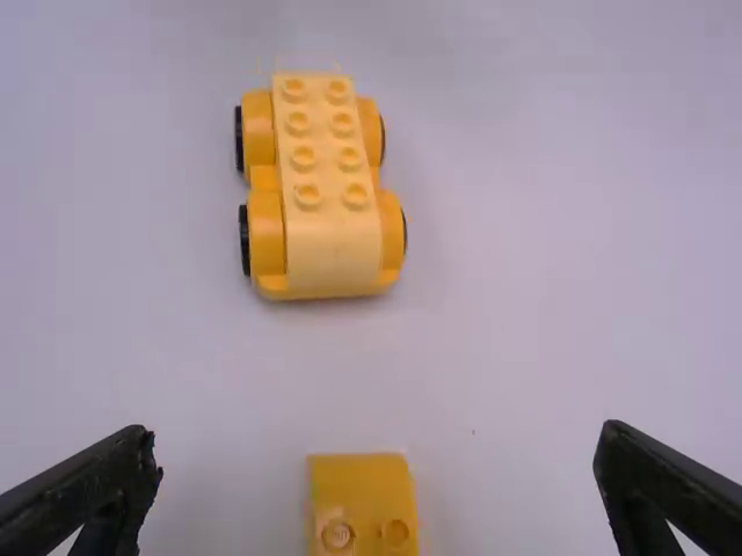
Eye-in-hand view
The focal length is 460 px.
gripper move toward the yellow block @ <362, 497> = 0.004 m left / 0.041 m down / 0.021 m forward
